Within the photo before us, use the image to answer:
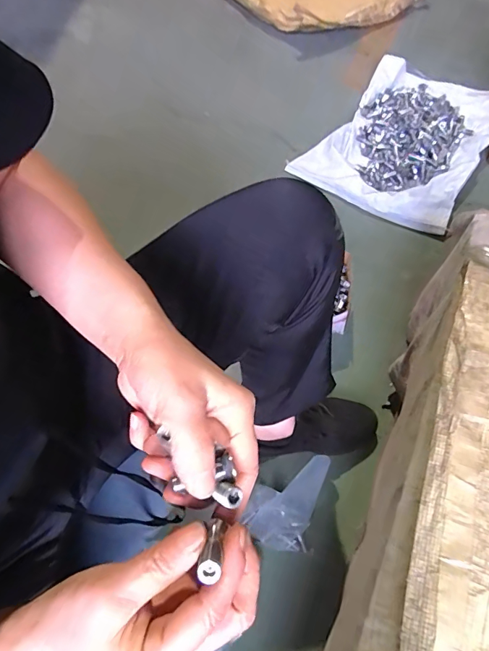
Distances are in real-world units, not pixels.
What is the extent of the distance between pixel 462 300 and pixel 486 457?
0.166m

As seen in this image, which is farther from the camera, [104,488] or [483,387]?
[104,488]

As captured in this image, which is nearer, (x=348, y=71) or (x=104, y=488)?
(x=104, y=488)

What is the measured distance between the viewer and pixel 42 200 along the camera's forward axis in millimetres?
300

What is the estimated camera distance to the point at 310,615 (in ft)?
1.836

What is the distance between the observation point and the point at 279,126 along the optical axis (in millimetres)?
1160

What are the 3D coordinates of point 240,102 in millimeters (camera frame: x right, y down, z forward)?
(-2, -594, 1193)

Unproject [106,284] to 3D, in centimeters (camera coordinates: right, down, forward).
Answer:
(-8.3, -2.3, 26.9)

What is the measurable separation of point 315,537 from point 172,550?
485 mm

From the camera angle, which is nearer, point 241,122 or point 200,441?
point 200,441

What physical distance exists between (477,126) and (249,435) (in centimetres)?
116.7

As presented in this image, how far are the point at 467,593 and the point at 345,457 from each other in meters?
0.357

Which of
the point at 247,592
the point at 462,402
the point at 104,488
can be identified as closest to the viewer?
the point at 247,592

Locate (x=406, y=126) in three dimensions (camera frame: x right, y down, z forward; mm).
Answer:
(400, -478, 1032)

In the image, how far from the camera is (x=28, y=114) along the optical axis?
0.256 m

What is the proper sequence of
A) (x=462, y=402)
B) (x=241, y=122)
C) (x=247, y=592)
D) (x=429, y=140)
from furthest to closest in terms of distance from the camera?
(x=241, y=122)
(x=429, y=140)
(x=462, y=402)
(x=247, y=592)

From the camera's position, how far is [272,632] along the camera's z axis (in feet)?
1.822

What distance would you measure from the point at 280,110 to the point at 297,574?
1.096m

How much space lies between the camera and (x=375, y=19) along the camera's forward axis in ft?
4.467

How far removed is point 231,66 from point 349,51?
0.353 metres

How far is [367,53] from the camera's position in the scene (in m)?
1.224

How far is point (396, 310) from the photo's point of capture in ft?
2.645

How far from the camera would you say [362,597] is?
50.6 cm
